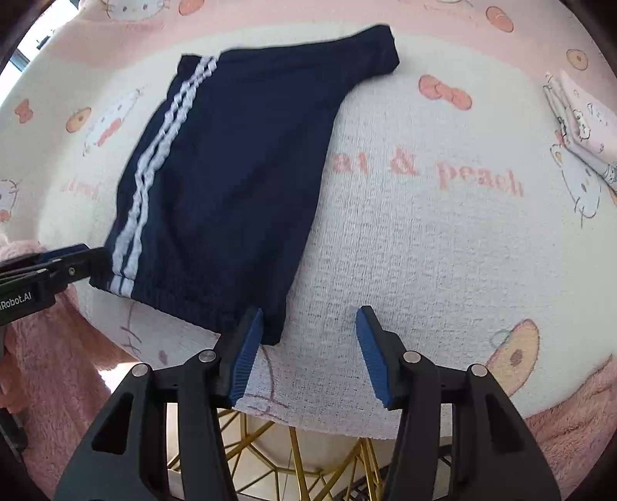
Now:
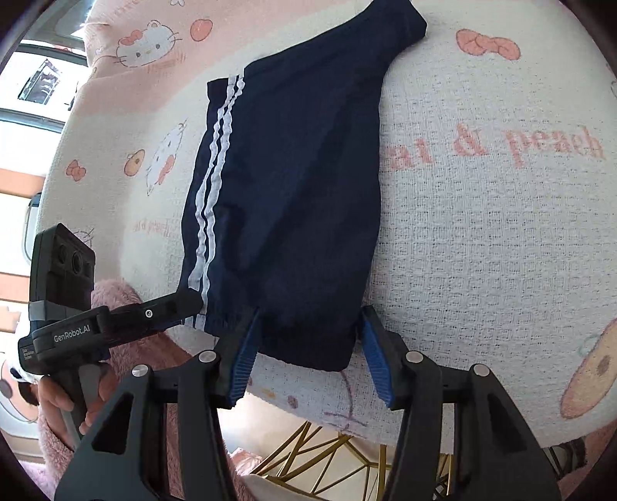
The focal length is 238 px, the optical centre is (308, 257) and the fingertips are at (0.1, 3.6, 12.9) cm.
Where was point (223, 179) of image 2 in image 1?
[172, 148]
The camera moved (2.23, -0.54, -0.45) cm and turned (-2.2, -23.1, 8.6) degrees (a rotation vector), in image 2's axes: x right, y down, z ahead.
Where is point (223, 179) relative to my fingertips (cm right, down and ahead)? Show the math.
Same point in image 1: (172, 148)
Lens distortion: too large to triangulate
Depth ≈ 16.7 cm
Right of the camera ≈ -6.5 cm
Down from the camera ≈ -5.9 cm
From the fingertips = (right, down, depth) - fingertips = (-6.5, -5.9, 16.7) - (0.1, 3.6, 12.9) = (-6.6, -9.5, 3.8) cm
Between the fingers? no
